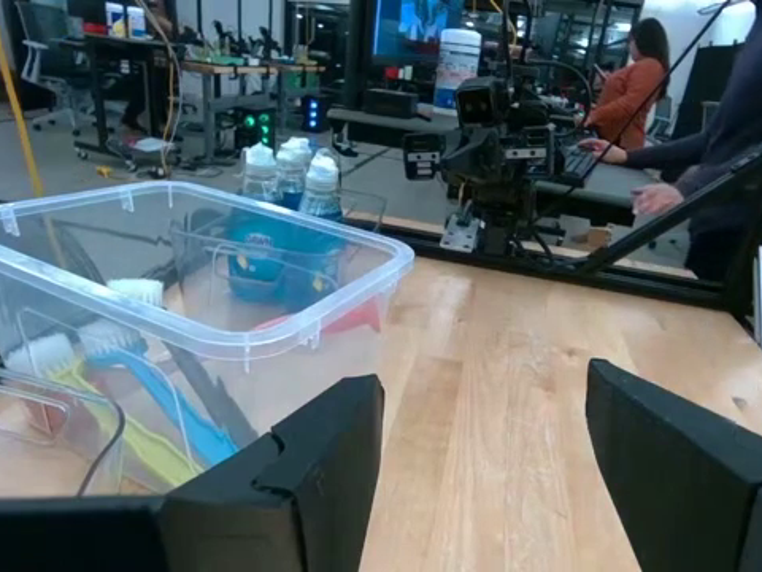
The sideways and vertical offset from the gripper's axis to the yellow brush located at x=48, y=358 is 25.1 centimetres to the left and 9.3 centimetres down.
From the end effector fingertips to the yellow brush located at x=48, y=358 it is 32.7 centimetres.
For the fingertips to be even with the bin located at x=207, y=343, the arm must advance 11.0 centimetres.
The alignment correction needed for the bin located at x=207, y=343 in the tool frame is 11.0 centimetres to the left and 4.5 centimetres down.
